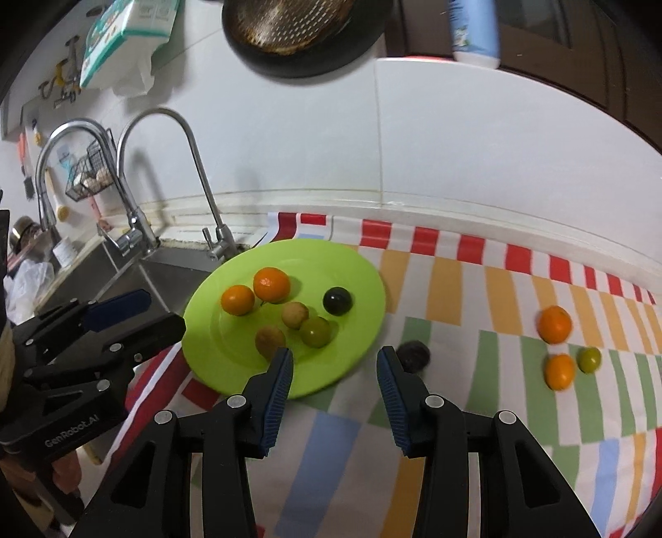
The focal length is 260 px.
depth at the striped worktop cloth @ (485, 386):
181 millimetres.
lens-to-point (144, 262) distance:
443 millimetres.
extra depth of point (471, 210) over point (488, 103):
103 millimetres.
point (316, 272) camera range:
303 millimetres.
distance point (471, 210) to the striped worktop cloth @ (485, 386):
232 millimetres.
